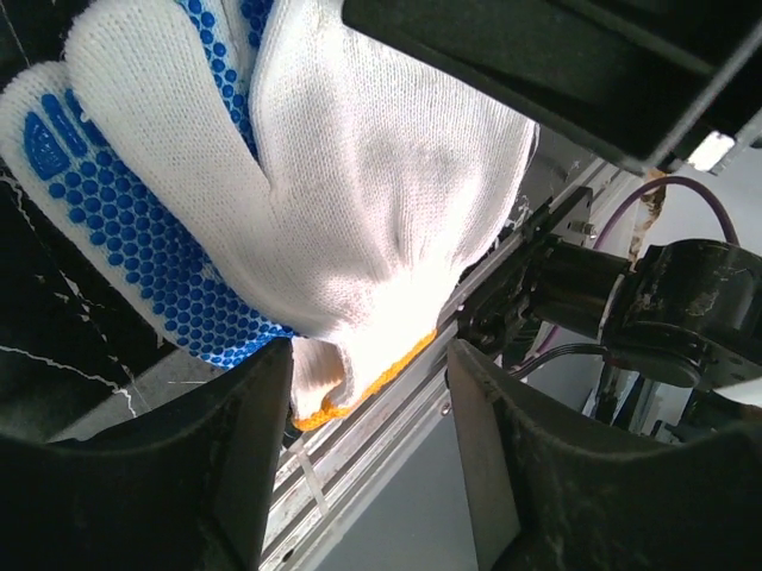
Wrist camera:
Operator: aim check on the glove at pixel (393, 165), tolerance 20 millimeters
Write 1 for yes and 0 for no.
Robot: 0
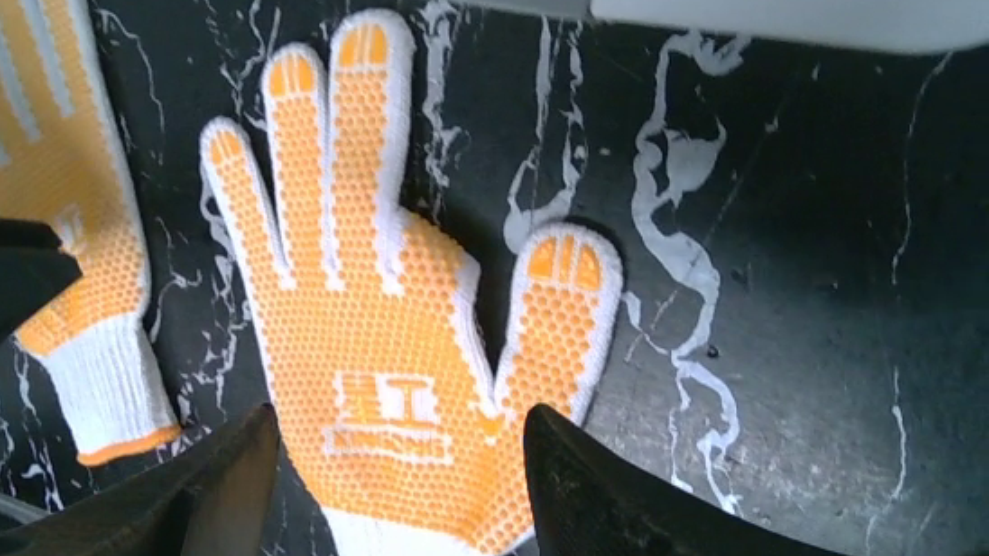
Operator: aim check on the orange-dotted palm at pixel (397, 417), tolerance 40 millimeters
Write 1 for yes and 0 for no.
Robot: 0
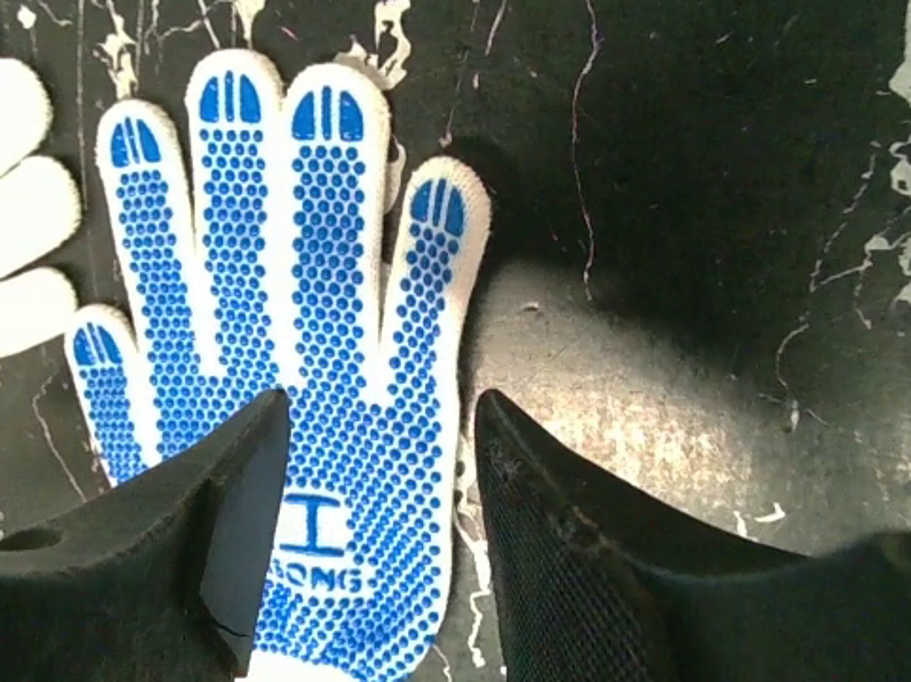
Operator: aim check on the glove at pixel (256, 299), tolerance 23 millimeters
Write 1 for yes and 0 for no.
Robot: 0
